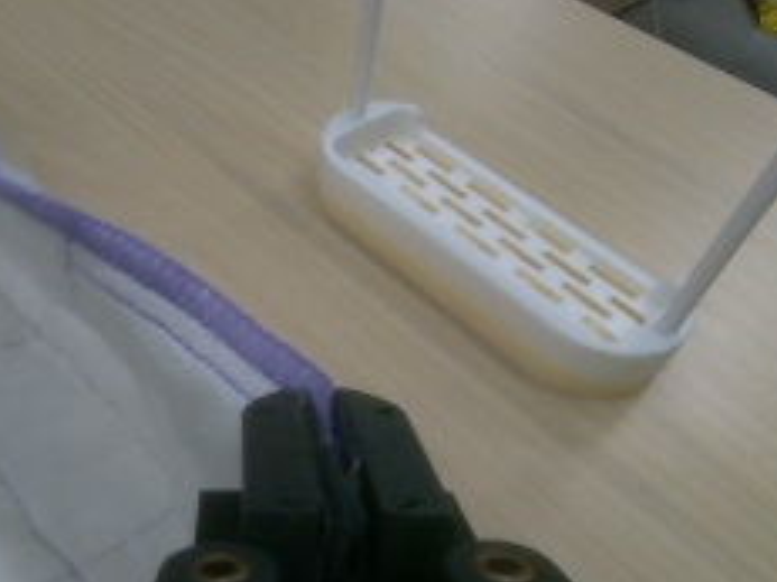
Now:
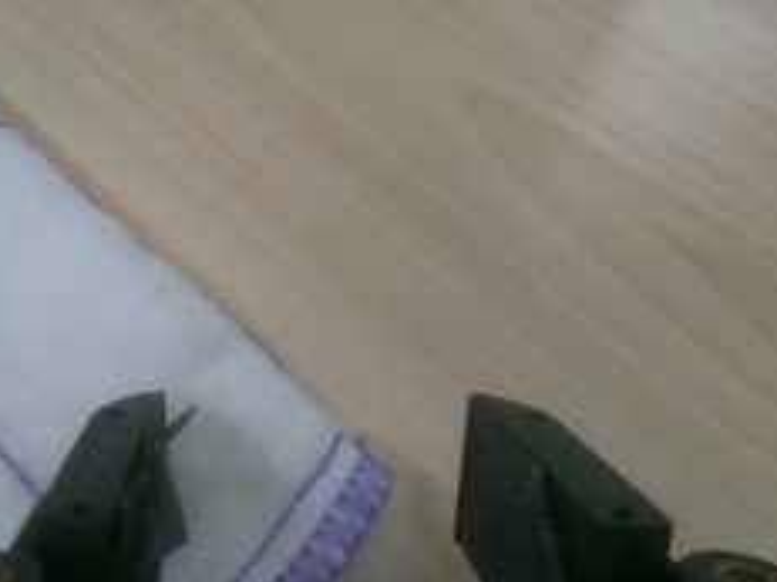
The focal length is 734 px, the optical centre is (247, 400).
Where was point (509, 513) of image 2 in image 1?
on the gripper
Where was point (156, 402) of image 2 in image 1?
on the gripper
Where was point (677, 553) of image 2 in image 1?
on the gripper
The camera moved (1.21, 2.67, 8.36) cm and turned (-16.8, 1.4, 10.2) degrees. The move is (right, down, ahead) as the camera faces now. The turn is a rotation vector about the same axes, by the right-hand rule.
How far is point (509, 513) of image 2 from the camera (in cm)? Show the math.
Same point in image 1: it moves with the camera, so can't triangulate
Depth by eye ≈ 8.5 cm
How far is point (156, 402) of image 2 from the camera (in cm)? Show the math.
Same point in image 1: it moves with the camera, so can't triangulate
Depth by eye ≈ 9.5 cm
